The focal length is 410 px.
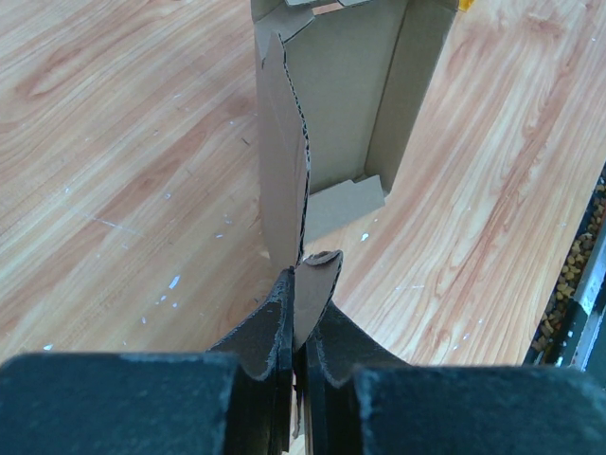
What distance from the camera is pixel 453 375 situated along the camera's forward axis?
33 millimetres

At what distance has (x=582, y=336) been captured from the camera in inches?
11.61

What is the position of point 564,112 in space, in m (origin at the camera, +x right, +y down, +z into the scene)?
(0.242, -0.106, 0.375)

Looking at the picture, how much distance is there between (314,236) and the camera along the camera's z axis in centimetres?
26.4

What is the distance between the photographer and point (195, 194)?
0.844 feet

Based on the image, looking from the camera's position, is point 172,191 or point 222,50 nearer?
point 172,191

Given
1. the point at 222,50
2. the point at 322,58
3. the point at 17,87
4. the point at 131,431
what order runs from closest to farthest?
1. the point at 131,431
2. the point at 322,58
3. the point at 17,87
4. the point at 222,50

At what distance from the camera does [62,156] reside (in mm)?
244

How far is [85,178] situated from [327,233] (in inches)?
5.94

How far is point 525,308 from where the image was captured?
29.0 centimetres

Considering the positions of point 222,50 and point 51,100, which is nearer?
point 51,100

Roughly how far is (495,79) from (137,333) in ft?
1.165

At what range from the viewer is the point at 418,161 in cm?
31.2

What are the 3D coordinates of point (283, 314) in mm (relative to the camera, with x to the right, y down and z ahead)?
(-5, 21, 100)

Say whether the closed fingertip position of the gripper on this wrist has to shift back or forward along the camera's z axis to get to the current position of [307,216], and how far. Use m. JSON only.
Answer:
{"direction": "forward", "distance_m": 0.107}

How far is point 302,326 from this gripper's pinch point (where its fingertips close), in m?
0.057

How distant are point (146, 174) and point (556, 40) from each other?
416 millimetres

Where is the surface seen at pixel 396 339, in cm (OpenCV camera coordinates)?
(5.9, 7.1, 25.8)

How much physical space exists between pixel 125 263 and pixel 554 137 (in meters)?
0.361

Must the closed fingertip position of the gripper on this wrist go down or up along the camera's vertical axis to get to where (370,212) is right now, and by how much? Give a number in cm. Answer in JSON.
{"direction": "up", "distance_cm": 2.9}

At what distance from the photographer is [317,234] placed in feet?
0.868

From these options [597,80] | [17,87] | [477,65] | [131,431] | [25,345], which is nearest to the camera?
[131,431]

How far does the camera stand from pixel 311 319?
0.094 meters

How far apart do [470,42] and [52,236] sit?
14.67 inches

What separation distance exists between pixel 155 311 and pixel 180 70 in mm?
167

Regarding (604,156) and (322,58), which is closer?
(322,58)

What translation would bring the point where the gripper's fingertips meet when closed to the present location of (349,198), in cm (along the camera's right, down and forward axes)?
(3.1, -3.7, 11.4)
